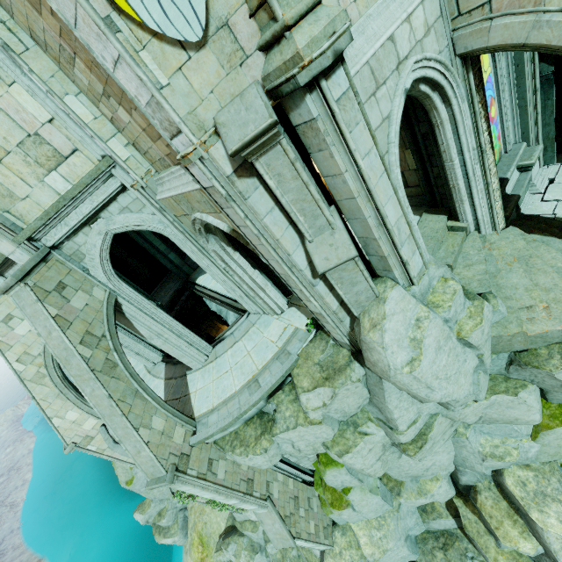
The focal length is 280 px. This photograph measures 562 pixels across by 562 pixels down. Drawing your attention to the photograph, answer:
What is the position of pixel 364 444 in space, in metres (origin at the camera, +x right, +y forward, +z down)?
(2.50, 8.38, 4.89)

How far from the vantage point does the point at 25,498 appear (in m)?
40.8

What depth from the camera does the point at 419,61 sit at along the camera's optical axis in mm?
5223

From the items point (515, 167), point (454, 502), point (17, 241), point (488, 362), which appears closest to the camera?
point (488, 362)

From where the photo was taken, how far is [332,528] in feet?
44.3

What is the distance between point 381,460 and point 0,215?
1285cm

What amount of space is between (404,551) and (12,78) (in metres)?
19.8

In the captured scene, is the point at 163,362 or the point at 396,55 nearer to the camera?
the point at 396,55

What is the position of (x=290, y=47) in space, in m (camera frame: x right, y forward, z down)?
(0.11, 3.38, -2.81)

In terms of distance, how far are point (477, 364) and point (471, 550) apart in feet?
34.7

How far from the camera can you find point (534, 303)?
6816 mm

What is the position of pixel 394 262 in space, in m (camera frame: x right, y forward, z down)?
(2.31, 5.71, -0.38)

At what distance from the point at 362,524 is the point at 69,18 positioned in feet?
56.8

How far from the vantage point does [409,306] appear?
5.80 m

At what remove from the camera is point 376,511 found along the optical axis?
39.0 feet

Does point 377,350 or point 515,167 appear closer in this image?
point 377,350

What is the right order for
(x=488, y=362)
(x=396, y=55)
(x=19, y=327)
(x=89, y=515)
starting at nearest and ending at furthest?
1. (x=396, y=55)
2. (x=488, y=362)
3. (x=19, y=327)
4. (x=89, y=515)

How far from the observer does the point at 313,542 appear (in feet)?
39.0

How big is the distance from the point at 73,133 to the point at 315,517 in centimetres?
1697

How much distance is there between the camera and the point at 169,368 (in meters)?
12.6

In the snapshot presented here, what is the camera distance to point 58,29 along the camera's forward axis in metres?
5.02

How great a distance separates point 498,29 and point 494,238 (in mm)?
5326

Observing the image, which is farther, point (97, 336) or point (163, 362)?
point (163, 362)
